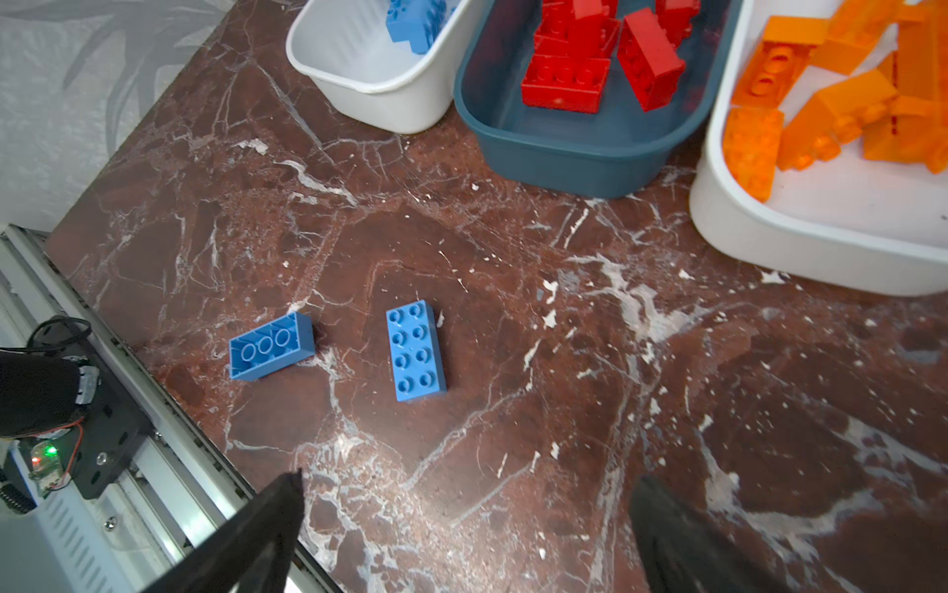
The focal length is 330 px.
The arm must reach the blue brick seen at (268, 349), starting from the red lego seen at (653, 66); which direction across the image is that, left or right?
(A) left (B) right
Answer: A
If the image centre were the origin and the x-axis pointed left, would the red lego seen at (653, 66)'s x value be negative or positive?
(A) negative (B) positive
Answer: A
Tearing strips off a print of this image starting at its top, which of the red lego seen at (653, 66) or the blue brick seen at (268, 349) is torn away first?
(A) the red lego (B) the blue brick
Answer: A
